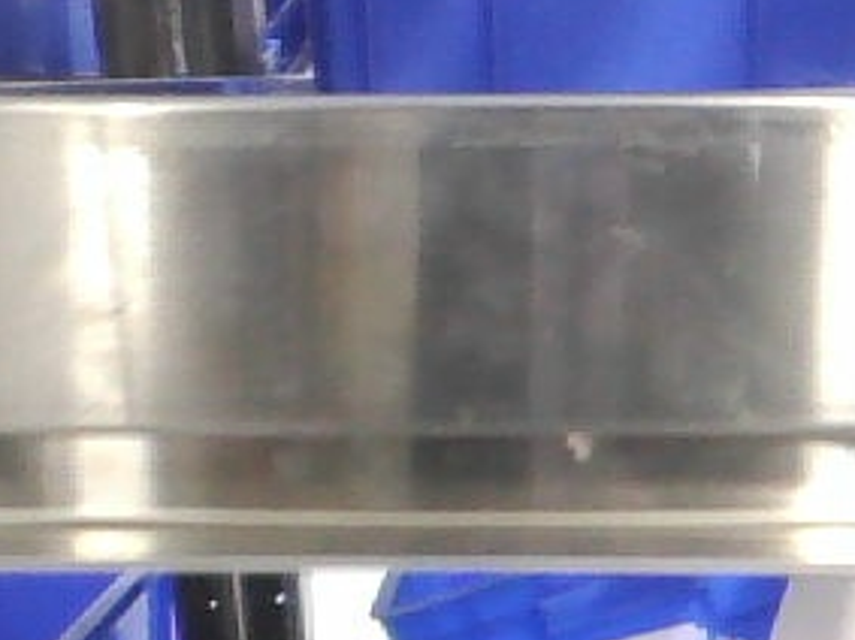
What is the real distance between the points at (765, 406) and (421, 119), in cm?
9.2
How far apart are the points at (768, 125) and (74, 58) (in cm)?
91.9
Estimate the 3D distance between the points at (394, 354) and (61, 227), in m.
0.073
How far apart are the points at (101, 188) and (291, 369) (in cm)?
5.3
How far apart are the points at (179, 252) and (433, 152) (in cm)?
5.6
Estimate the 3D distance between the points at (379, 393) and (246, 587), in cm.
94.1
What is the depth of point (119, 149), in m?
0.302
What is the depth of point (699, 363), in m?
0.308
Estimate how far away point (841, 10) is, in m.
0.774
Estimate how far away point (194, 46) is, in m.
1.089
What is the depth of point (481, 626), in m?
0.960
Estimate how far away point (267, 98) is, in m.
0.300
